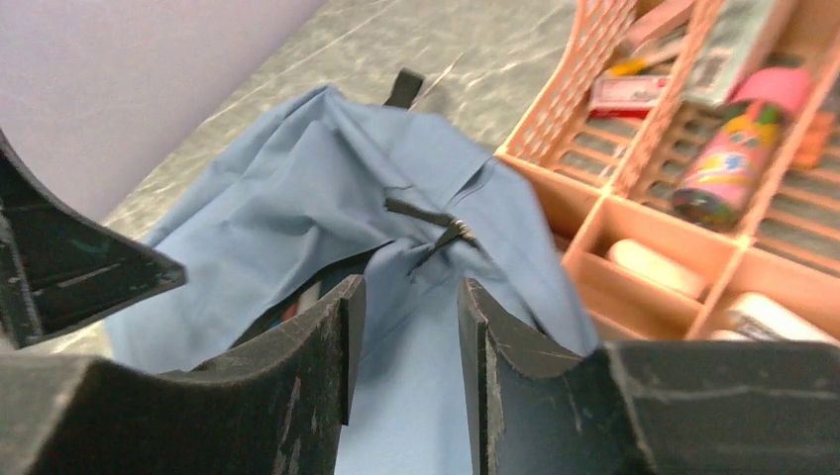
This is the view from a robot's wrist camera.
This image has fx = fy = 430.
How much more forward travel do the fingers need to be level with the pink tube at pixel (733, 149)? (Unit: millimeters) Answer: I'd say 161 mm.
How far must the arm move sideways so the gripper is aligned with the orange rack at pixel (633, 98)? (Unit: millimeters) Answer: 190 mm to the right, roughly.
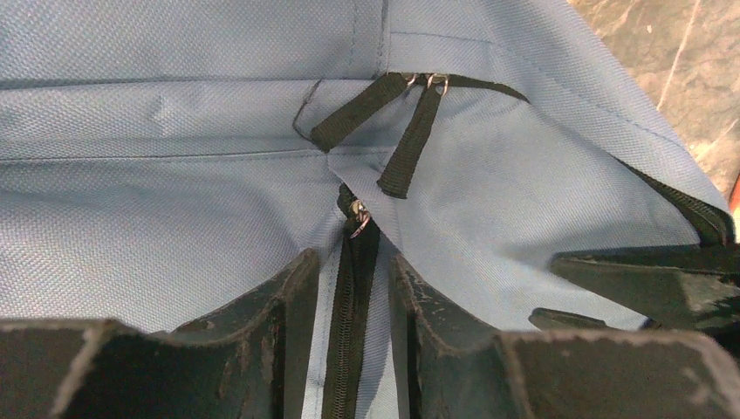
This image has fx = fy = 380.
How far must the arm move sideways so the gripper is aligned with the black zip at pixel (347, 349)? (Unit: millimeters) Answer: 2 mm to the left, roughly.
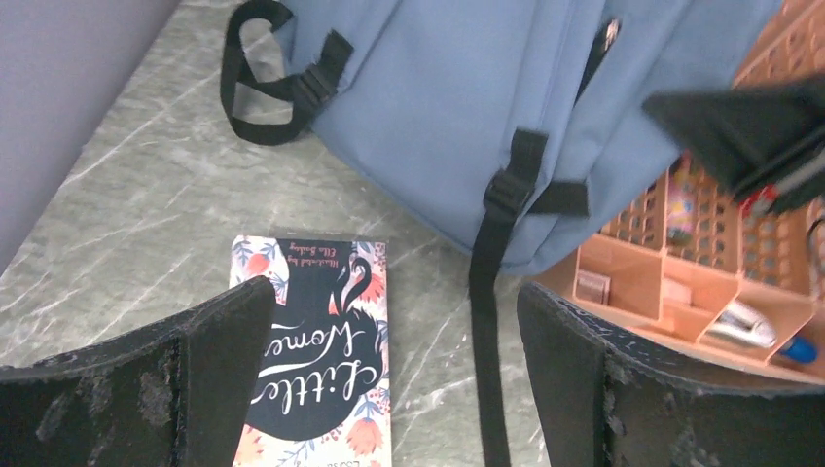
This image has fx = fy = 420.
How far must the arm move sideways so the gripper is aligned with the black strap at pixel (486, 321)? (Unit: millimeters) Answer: 80 mm to the right, roughly.
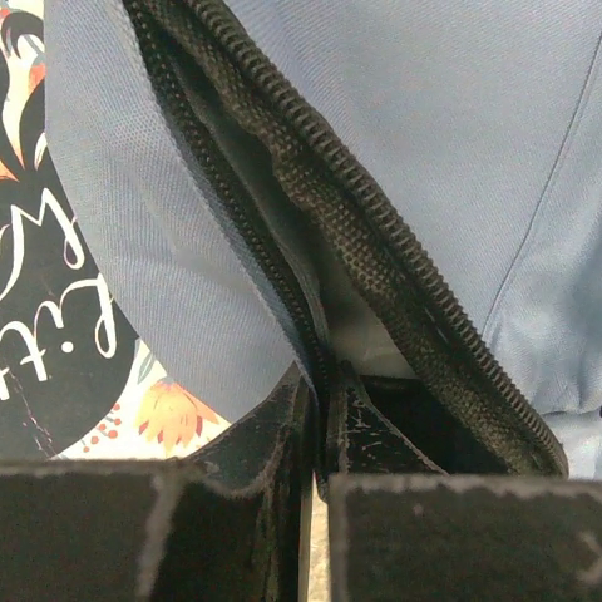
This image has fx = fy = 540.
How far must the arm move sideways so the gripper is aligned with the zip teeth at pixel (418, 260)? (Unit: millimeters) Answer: 17 mm to the right, roughly.
